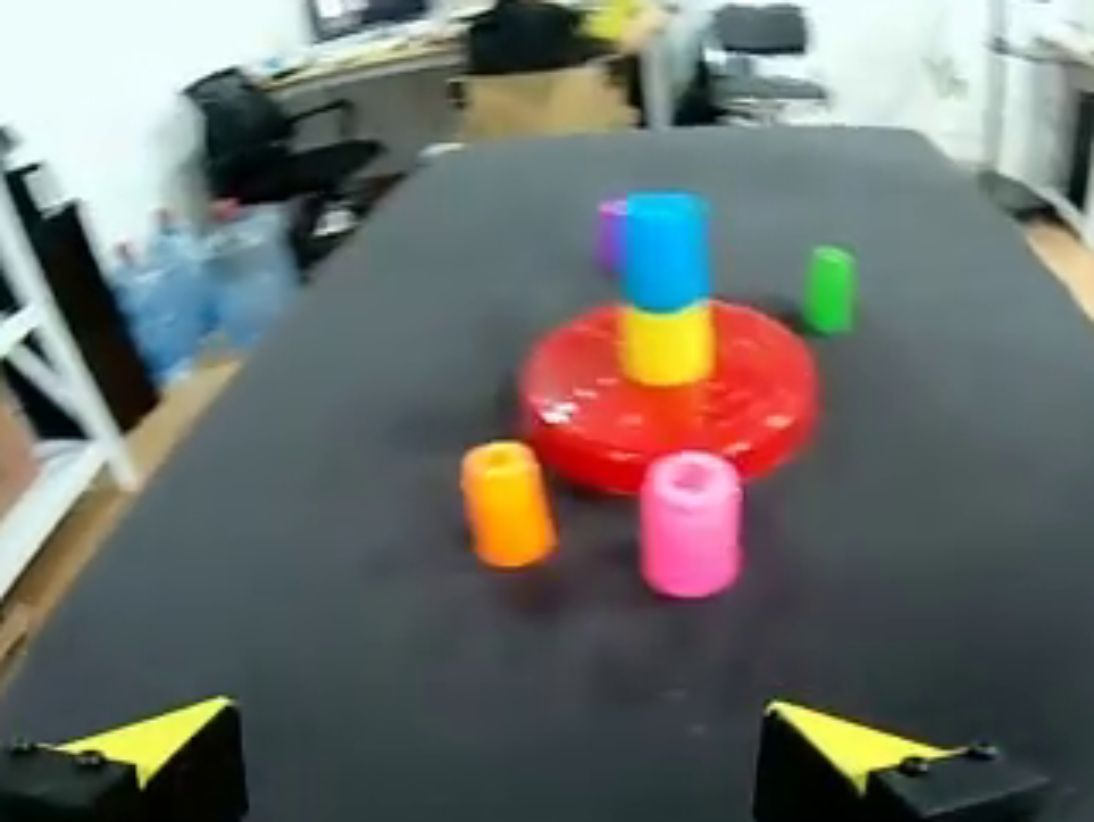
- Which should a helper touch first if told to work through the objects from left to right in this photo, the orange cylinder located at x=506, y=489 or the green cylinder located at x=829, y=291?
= the orange cylinder
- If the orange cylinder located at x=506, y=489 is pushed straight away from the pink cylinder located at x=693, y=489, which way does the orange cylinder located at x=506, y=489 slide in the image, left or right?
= left
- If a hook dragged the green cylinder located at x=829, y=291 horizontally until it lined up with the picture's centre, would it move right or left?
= left
